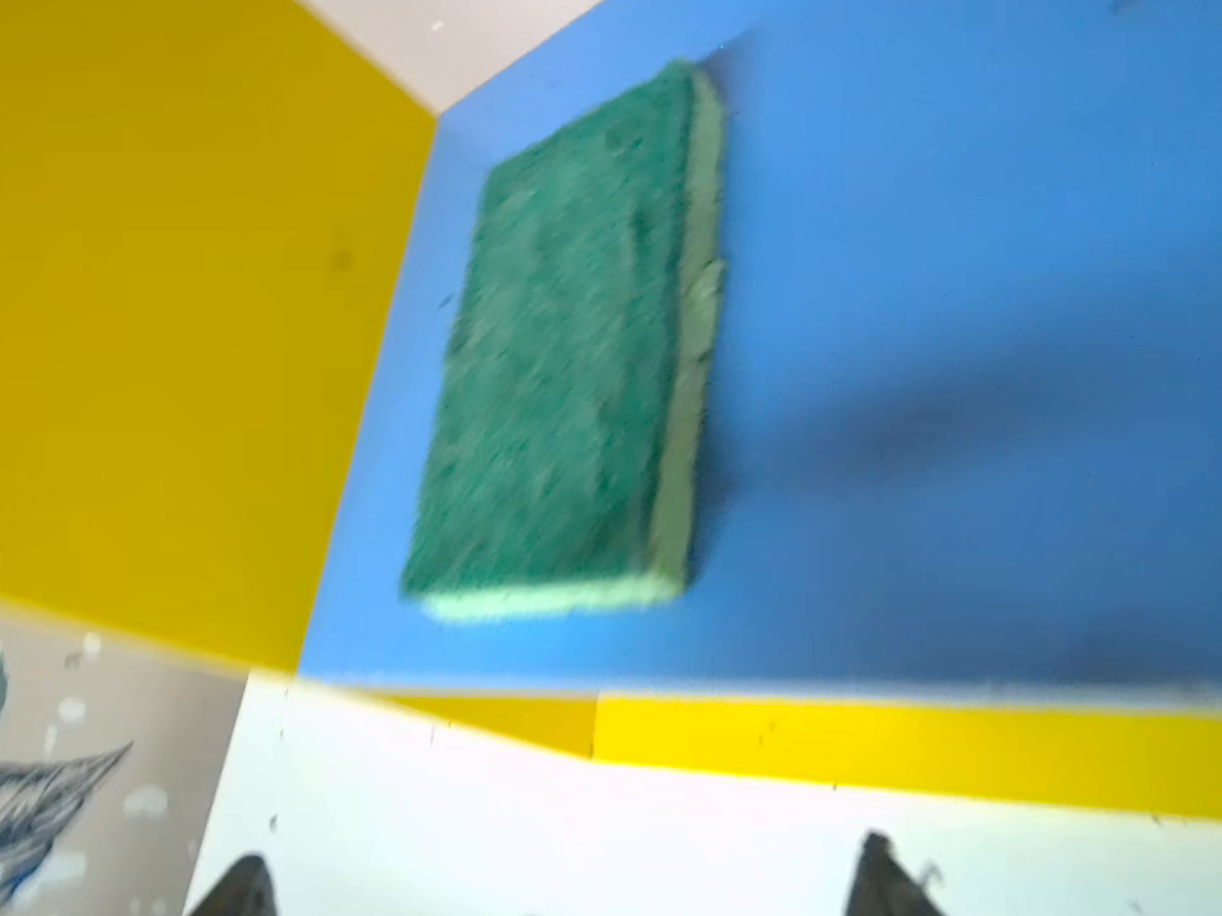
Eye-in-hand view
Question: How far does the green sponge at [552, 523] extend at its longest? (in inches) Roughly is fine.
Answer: 4 in or so.

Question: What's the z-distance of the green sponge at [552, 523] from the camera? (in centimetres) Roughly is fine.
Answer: The green sponge at [552, 523] sits about 17 cm away.

